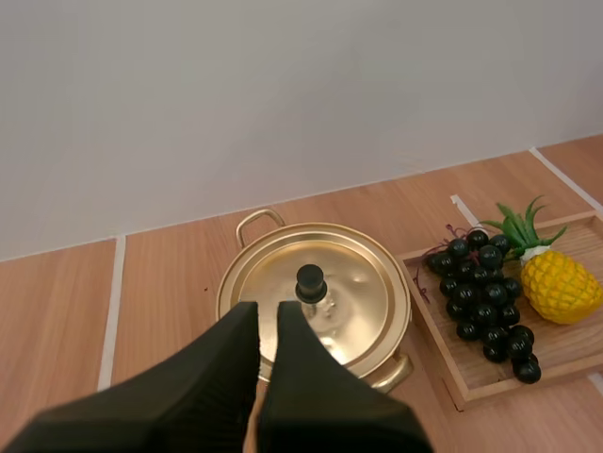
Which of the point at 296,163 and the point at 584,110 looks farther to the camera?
the point at 584,110

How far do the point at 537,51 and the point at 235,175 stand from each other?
1.307ft

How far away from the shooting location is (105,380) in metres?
0.358

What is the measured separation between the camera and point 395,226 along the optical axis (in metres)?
0.474

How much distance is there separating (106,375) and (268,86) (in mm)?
338

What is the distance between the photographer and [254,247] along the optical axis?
368 mm

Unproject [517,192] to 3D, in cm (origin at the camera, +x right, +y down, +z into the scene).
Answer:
(28.8, -4.6, 50.1)

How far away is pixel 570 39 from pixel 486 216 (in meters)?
0.231

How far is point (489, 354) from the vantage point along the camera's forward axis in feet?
1.077

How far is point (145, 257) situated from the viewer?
1.521 ft

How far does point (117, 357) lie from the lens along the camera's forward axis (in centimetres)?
37.4

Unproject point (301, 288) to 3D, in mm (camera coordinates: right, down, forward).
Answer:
(-5, 52, 306)

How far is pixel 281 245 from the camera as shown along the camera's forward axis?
14.64 inches

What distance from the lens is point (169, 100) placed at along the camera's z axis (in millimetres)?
374

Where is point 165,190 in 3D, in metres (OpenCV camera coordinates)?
(-0.178, -0.044, 0.455)

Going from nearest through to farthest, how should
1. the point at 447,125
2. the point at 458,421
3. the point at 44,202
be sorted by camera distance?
the point at 458,421 → the point at 44,202 → the point at 447,125

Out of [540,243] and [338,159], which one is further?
[338,159]

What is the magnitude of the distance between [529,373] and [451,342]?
2.77 inches

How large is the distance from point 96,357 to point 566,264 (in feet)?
1.545

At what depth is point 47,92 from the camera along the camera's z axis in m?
0.340

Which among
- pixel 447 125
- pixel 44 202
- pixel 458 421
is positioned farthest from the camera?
pixel 447 125

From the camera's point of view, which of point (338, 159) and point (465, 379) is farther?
point (338, 159)

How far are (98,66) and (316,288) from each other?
0.283 m
